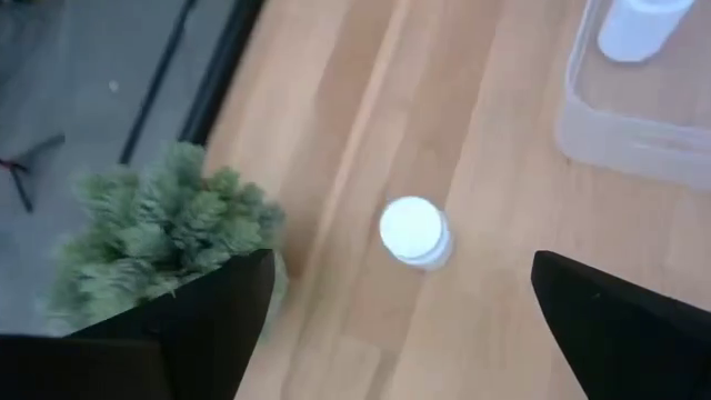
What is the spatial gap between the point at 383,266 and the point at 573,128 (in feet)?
0.563

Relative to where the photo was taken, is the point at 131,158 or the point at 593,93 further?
the point at 131,158

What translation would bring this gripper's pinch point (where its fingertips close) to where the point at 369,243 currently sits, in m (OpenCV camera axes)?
(-0.002, 0.012, 0.172)

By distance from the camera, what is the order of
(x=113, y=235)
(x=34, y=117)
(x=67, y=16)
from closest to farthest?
(x=113, y=235) → (x=34, y=117) → (x=67, y=16)

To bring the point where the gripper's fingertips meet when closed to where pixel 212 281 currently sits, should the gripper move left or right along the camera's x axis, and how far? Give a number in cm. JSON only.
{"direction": "left", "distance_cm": 4.3}

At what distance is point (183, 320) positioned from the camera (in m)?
0.065

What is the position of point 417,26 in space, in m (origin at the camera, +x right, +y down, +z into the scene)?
(0.052, -0.160, 0.323)

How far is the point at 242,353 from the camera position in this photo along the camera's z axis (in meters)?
0.088

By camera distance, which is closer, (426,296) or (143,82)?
(426,296)

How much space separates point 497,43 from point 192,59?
1.755 meters

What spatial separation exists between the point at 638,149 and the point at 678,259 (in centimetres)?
7.5

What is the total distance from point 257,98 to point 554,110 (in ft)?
0.869

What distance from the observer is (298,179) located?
317mm

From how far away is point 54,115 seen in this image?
189.5 cm

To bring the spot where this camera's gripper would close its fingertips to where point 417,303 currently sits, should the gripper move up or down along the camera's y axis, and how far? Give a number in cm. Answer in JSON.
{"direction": "down", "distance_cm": 5.3}

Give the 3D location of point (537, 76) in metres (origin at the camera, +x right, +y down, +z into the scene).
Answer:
(0.138, -0.099, 0.278)

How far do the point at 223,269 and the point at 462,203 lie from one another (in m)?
0.212

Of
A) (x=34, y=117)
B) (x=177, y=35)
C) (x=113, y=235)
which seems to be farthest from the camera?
(x=34, y=117)

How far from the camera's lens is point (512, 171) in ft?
0.865

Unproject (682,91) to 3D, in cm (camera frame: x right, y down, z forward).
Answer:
(22.1, -7.7, 24.4)

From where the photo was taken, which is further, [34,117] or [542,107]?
[34,117]

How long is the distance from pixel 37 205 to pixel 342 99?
2.118m

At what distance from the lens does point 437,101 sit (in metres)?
0.297

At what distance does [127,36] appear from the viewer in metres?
1.893

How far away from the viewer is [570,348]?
8.7 cm

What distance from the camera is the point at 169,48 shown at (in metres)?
1.768

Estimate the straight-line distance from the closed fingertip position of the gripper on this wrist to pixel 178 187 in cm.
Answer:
15.4
